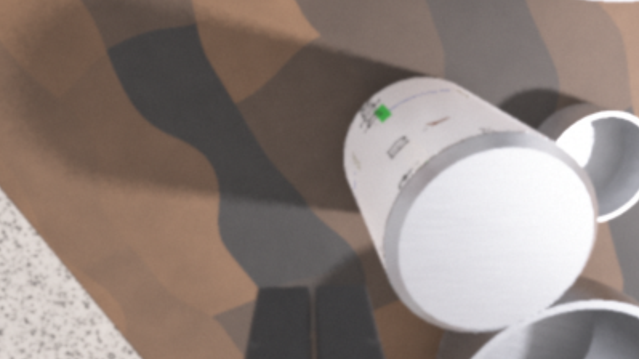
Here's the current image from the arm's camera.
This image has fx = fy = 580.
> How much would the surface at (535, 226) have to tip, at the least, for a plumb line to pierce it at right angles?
0 degrees
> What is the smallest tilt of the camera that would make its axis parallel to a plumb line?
20 degrees
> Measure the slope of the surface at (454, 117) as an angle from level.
90 degrees
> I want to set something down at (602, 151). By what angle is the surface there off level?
0 degrees
